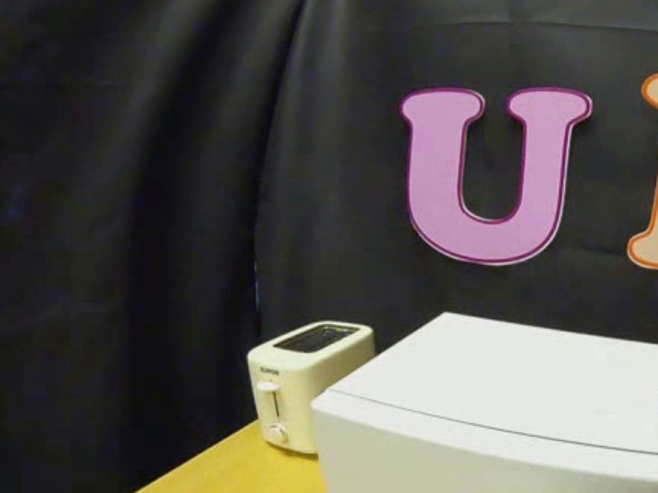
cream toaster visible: Yes
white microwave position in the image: (567, 470)
